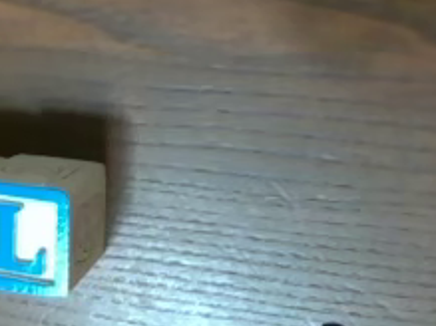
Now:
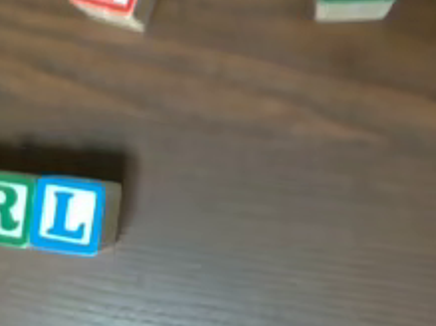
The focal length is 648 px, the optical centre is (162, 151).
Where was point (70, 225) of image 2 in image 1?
[23, 252]
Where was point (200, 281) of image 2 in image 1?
[236, 303]
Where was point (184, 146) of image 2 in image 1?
[197, 99]
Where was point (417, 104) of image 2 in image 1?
out of view
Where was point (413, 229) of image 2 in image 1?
out of view
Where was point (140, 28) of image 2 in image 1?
out of view
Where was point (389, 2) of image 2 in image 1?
out of view
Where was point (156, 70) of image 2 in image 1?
out of view
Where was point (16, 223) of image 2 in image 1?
out of view
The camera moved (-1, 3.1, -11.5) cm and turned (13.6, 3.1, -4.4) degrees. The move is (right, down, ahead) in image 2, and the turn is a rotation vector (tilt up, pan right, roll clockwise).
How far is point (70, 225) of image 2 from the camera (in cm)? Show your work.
Same point in image 1: (23, 252)
Lens distortion: small
With the camera's turn undone = (23, 252) rotated by (-13.6, -3.1, 4.4) degrees = (-39, 408)
Shift in y = 408 - 225 = 183 px
Pixels from centre = 408 - 151 = 257 px
Depth = (focal length * move down - pixels from centre * move ahead) / shift = (648 * 3.1 - 257 * (-11.5)) / 183 = (2008.8 - (-2955.5)) / 183 = 4964.3 / 183 = 27.1 cm
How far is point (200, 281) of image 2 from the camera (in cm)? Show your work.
Same point in image 1: (236, 303)
Lens distortion: small
With the camera's turn undone = (236, 303) rotated by (-13.6, -3.1, 4.4) degrees = (187, 482)
Shift in y = 482 - 281 = 201 px
Pixels from centre = 482 - 151 = 331 px
Depth = (focal length * move down - pixels from centre * move ahead) / shift = (648 * 3.1 - 331 * (-11.5)) / 201 = (2008.8 - (-3806.5)) / 201 = 5815.3 / 201 = 28.9 cm
